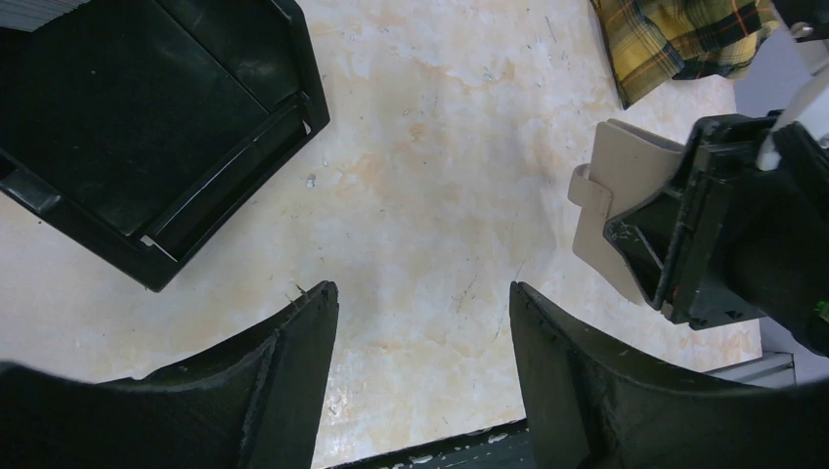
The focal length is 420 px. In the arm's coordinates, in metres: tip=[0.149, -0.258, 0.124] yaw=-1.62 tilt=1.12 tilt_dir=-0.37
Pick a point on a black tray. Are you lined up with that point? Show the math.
Black tray: at (162, 100)
Spot straight below the gripper: (315, 294)
Gap right in the image ≈ -0.085 m
Gap up in the image ≈ 0.096 m
Image right, in the arm's axes = (cos(yaw), sin(yaw)) = (cos(-1.62), sin(-1.62)) = (-0.049, -0.999)
Image up, in the arm's axes = (-sin(yaw), cos(yaw)) = (0.999, -0.049)
Move = gap right · image right + gap up · image up = -0.085 · (-0.049, -0.999) + 0.096 · (0.999, -0.049) = (0.100, 0.080) m
Target = tip + move = (0.149, -0.258) + (0.100, 0.080) = (0.249, -0.178) m
Distance to move = √(0.100² + 0.080²) = 0.128 m
Lined up (within 0.02 m)? 0.128 ≥ 0.02, so no
